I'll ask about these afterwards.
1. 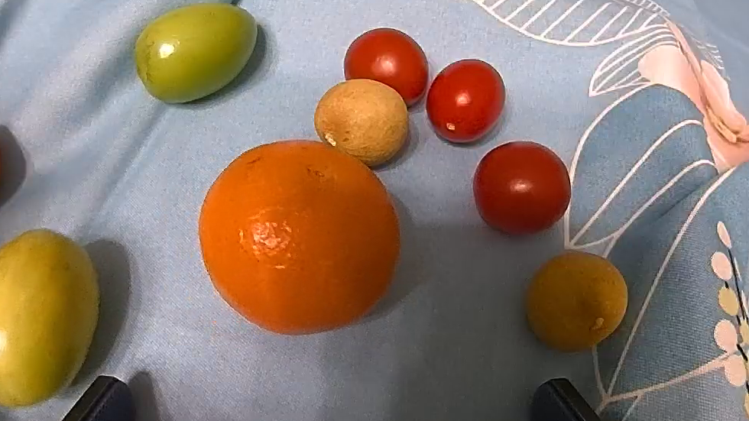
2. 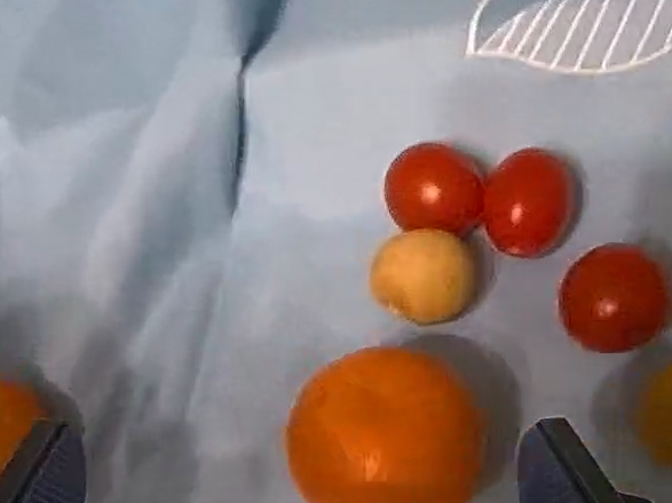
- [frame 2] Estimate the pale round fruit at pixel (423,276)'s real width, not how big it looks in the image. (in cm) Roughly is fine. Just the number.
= 3
